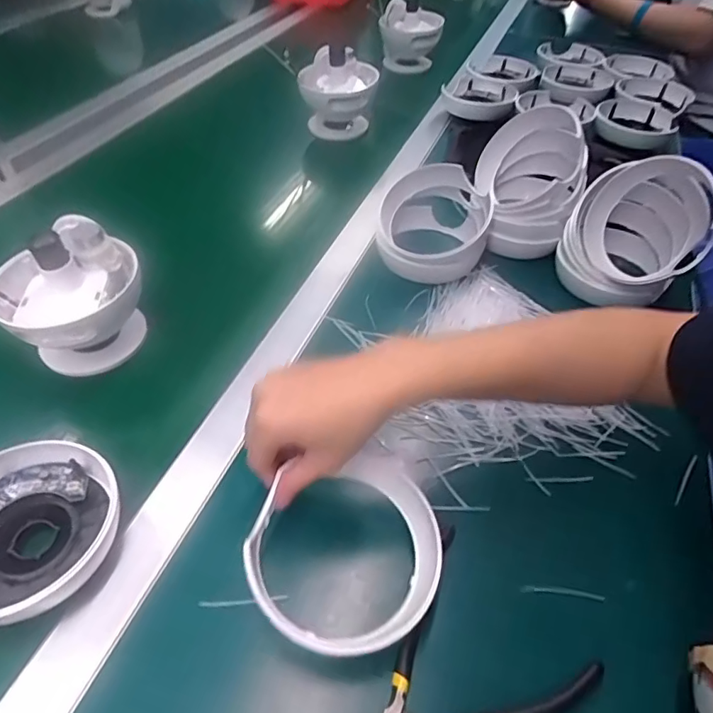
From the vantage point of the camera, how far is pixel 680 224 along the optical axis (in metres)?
0.552

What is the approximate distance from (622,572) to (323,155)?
69.0 cm

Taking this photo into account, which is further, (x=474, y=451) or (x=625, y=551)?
(x=474, y=451)

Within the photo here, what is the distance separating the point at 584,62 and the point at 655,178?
0.536 metres

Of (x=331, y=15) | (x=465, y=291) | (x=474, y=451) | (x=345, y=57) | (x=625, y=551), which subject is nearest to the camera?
(x=625, y=551)

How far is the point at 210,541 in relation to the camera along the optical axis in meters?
0.358

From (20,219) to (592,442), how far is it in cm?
78.4

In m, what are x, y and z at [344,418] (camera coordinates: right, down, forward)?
(-0.007, 0.036, 0.299)

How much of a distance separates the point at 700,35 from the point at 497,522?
1.134 m

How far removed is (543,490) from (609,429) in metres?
0.087

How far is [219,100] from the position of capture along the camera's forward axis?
720 mm

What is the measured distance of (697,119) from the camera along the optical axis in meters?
1.172

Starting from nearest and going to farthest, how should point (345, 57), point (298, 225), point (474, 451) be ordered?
point (474, 451) < point (345, 57) < point (298, 225)

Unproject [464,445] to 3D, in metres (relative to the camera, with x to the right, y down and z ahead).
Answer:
(0.087, 0.071, 0.413)

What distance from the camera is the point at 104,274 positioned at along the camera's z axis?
44.7 centimetres

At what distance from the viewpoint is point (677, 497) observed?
1.274 ft

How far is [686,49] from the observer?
1.032 m

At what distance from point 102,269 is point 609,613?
1.532 ft

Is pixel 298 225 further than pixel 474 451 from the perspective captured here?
Yes

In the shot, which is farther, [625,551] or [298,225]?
[298,225]

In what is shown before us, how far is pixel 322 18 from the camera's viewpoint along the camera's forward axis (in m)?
1.120

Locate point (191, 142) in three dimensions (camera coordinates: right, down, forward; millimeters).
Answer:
(-243, -315, 756)

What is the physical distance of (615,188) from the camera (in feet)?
1.658
